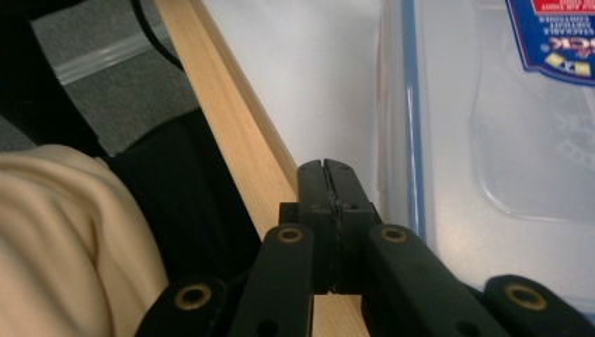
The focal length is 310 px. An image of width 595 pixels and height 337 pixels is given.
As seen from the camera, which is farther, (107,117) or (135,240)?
(107,117)

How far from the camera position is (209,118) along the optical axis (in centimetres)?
20.1

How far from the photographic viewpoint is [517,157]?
0.559 ft

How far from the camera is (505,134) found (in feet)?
0.576

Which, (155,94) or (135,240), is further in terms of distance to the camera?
(155,94)

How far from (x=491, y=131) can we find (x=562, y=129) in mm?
37

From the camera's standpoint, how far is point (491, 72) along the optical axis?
0.621 ft

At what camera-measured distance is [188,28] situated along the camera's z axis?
230 mm

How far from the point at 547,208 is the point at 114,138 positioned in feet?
3.553

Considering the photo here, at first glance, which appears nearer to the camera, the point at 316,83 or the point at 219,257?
the point at 316,83

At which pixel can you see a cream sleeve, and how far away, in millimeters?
(62, 246), 211 millimeters

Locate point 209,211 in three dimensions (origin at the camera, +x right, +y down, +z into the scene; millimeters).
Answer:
(-78, 38, 272)

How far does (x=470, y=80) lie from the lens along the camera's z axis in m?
0.189

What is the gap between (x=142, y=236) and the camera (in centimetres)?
24.5

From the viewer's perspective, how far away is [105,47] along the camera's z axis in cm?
110.4

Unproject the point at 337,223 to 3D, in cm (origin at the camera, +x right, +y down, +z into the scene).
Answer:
(1.1, 1.5, 8.0)

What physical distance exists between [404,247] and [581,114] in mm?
182

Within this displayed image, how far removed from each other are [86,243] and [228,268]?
10.8 centimetres
